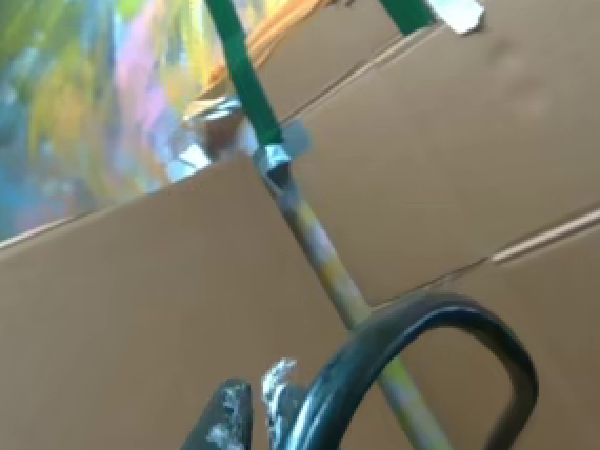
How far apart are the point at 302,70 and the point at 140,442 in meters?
0.542

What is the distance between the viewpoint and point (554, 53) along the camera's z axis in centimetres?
78.7

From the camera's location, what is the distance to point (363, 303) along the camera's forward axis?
1039 millimetres

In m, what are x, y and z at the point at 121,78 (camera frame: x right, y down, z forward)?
(-0.316, -0.258, 1.180)

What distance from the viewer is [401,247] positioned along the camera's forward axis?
3.222ft

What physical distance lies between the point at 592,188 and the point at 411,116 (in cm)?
23.8

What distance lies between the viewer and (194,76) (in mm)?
1085

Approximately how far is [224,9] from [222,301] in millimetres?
449

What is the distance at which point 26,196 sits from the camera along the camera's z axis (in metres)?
1.453

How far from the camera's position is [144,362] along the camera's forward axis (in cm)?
74.9

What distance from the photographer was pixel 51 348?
68.1cm

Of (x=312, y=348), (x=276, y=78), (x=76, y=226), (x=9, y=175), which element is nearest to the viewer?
(x=76, y=226)

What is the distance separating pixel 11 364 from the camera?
0.649 meters

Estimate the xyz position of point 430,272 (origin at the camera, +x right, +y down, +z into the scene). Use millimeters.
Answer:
(180, 64, 968)

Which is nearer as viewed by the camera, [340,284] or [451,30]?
[451,30]

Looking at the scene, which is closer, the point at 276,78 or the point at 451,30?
the point at 451,30

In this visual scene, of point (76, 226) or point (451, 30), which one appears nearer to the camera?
point (76, 226)

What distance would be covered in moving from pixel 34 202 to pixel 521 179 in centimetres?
102.9

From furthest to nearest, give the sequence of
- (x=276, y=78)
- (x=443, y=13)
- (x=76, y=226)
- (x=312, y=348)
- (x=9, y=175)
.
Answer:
(x=9, y=175), (x=276, y=78), (x=312, y=348), (x=443, y=13), (x=76, y=226)

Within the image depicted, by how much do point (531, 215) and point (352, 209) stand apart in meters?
0.253

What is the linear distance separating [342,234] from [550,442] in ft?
1.307

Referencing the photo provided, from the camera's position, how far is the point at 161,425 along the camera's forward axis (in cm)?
73.5

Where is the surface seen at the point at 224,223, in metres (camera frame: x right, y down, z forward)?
(-0.102, -0.003, 0.917)
